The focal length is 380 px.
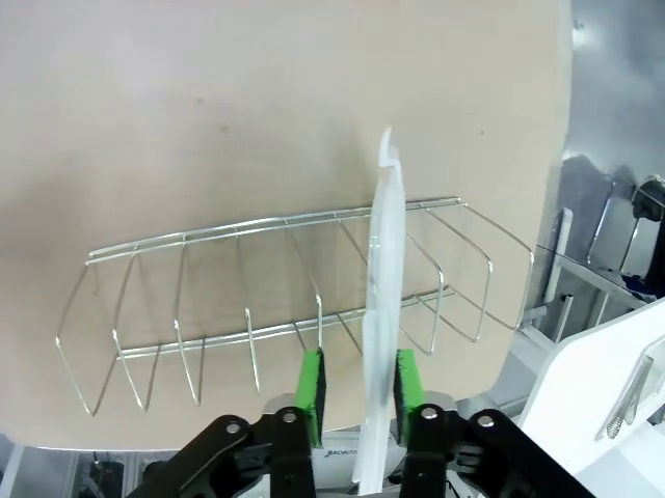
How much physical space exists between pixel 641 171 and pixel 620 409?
5.812 feet

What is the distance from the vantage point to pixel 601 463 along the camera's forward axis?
90.0 cm

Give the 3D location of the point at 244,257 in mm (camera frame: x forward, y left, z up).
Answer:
(274, 65, 0)

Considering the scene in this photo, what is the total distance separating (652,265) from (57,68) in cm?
211.5

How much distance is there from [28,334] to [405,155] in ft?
1.15

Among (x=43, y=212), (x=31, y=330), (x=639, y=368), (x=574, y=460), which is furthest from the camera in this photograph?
(x=574, y=460)

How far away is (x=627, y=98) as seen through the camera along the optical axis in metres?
1.46

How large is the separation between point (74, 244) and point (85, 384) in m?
0.13

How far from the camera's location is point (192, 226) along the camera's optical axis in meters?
0.26

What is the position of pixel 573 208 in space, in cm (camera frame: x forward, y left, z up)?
(157.6, -118.0, 24.5)

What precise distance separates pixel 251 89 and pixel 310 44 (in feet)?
0.17

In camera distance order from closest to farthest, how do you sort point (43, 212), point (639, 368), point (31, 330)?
point (43, 212)
point (31, 330)
point (639, 368)

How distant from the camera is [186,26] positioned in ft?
0.66

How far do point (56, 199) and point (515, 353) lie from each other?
1765mm

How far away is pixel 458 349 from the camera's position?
0.38 metres

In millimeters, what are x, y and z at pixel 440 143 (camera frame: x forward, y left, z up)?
(284, -86, 92)

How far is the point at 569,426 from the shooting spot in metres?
0.60

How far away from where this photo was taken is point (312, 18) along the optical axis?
222mm

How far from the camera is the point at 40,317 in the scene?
0.24 m

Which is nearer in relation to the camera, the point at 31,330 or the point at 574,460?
the point at 31,330

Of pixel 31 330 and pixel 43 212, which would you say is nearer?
pixel 43 212

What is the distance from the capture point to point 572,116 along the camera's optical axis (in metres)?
1.39

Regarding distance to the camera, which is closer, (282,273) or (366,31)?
(366,31)
